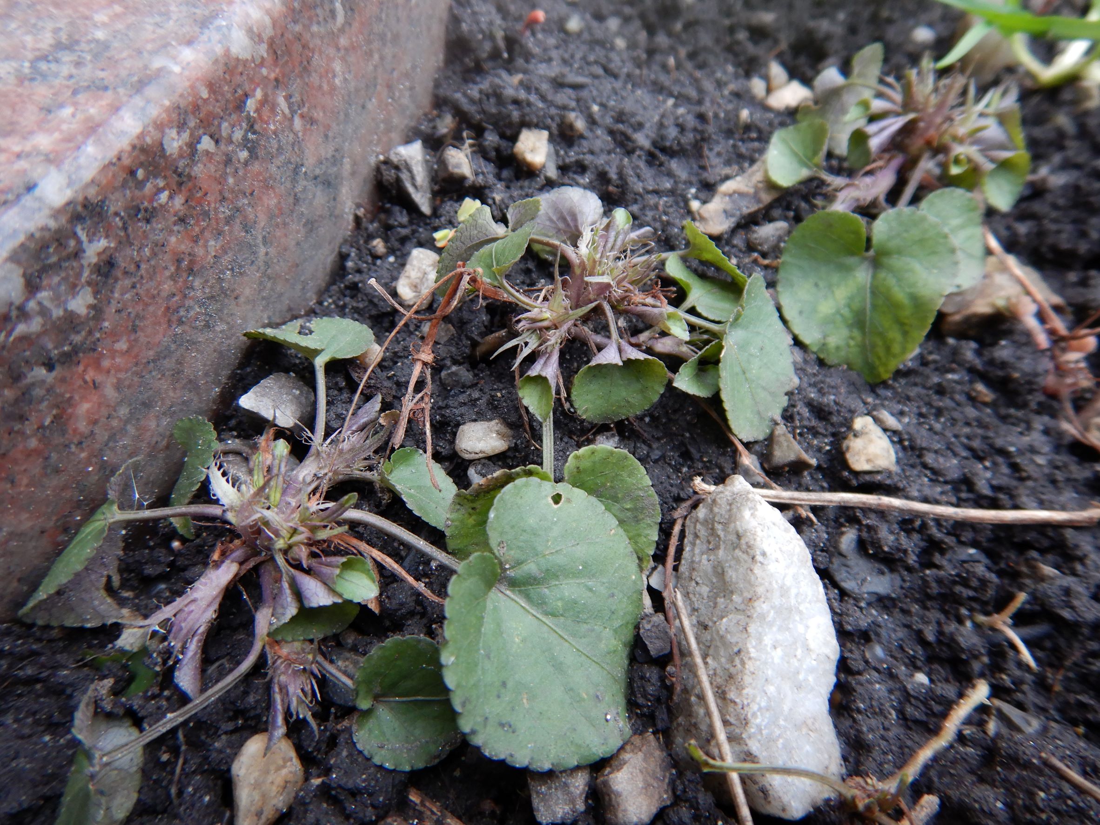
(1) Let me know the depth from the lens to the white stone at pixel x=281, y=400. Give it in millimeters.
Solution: The camera is 127mm from the white stone at pixel x=281, y=400.
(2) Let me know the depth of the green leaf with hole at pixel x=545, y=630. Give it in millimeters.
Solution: The camera is 108mm from the green leaf with hole at pixel x=545, y=630.
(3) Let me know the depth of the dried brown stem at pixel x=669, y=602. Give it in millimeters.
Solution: The camera is 119mm from the dried brown stem at pixel x=669, y=602.
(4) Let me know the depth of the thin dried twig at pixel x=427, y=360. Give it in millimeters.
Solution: The camera is 126mm from the thin dried twig at pixel x=427, y=360.
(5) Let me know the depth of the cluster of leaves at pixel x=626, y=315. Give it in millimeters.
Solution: The camera is 135mm from the cluster of leaves at pixel x=626, y=315.
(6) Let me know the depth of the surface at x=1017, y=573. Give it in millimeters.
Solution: The camera is 128mm from the surface at x=1017, y=573.
